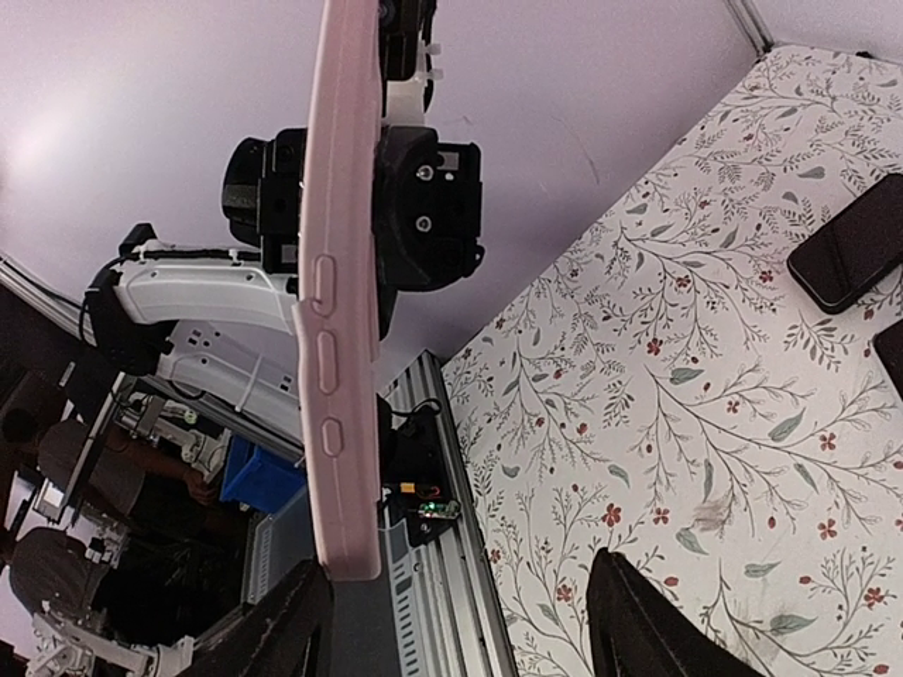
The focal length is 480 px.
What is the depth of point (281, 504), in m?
0.83
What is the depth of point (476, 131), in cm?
58.6
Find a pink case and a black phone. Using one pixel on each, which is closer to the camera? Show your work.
Pink case: at (336, 267), depth ≈ 8.8 cm
Black phone: at (854, 250), depth ≈ 29.2 cm
Comparison: 8.8 < 29.2
Closer: pink case
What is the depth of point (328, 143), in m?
0.09
